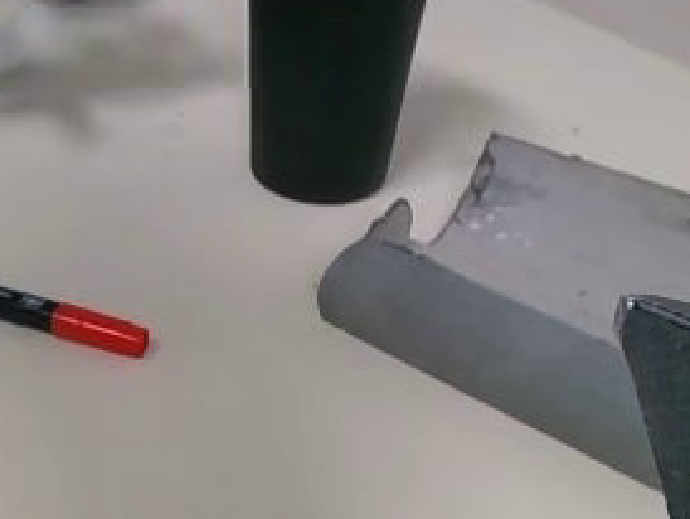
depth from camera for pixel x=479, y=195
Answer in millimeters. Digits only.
415
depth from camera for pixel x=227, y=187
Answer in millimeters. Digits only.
418
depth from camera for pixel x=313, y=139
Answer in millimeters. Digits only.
398
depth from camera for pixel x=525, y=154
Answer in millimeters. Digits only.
401
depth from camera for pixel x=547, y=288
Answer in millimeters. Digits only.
370
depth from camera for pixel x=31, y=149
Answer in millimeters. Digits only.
429
